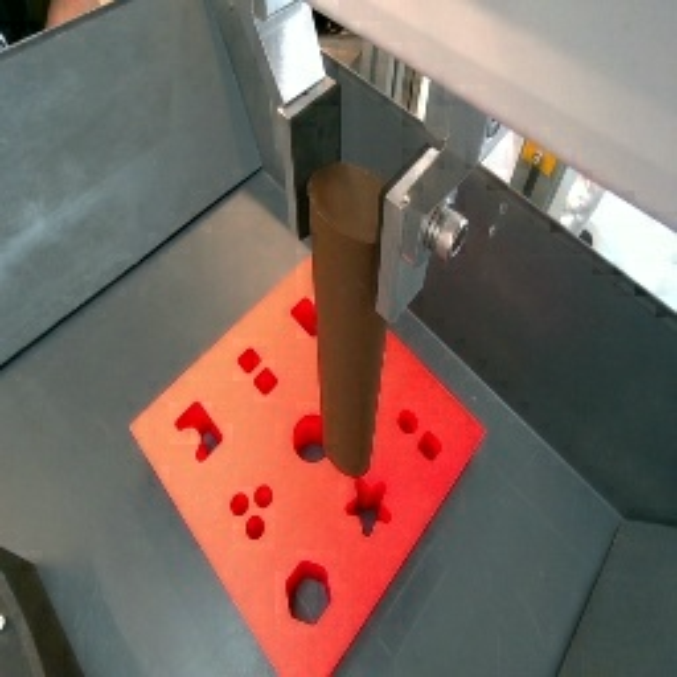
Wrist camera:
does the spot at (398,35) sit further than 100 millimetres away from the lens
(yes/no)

no

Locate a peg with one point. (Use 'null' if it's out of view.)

(353,331)

